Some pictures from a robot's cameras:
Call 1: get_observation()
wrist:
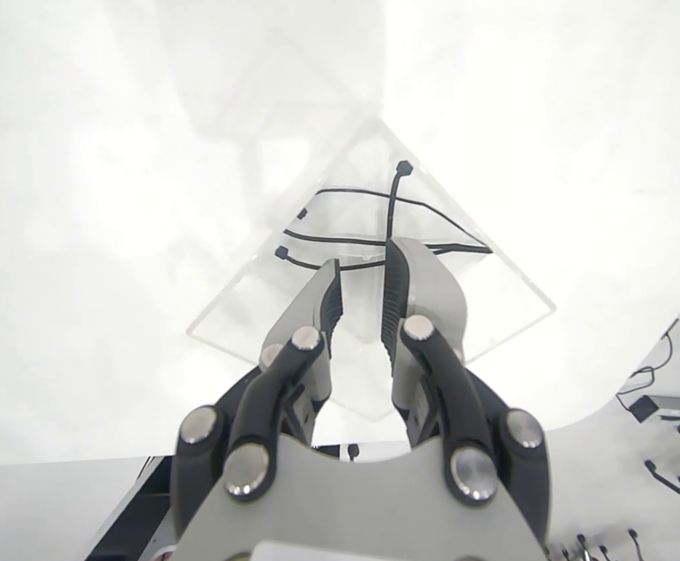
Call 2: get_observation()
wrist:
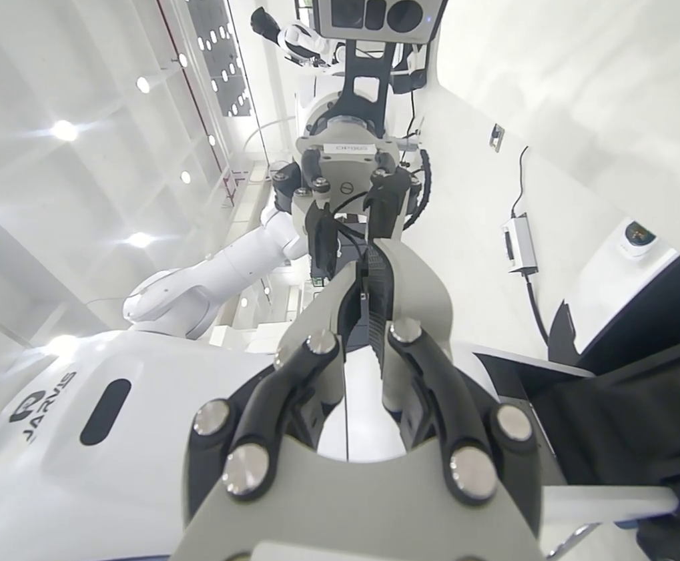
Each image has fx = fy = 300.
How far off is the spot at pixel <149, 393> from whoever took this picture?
~36.9 centimeters
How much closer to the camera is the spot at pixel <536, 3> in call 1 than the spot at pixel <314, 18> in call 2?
6.2 centimeters
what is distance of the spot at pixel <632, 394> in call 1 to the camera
~137.4 centimeters
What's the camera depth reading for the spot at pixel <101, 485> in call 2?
~31.6 centimeters
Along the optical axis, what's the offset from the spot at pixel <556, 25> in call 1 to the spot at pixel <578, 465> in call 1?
~170.5 centimeters
